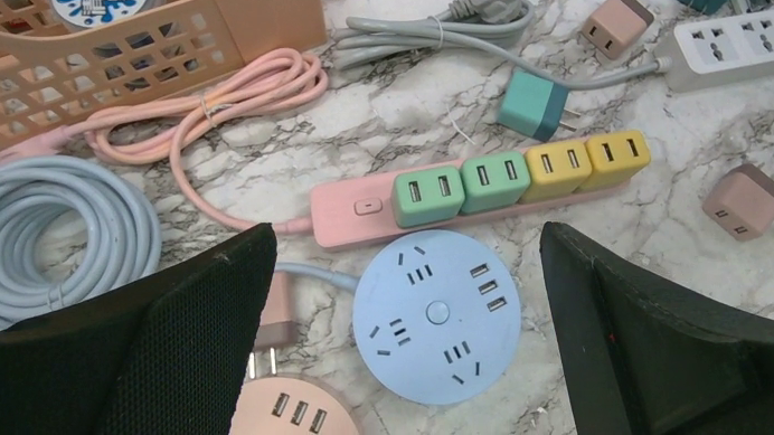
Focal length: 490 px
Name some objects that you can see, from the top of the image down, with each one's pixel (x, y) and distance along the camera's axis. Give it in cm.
teal power adapter: [532, 106]; 36.8 cm
yellow power adapter: [614, 158]; 30.8 cm
yellow power adapter: [556, 169]; 30.0 cm
green power adapter: [498, 180]; 29.3 cm
green power adapter: [433, 195]; 28.5 cm
pink power strip: [352, 213]; 32.3 cm
blue round power strip: [437, 317]; 30.5 cm

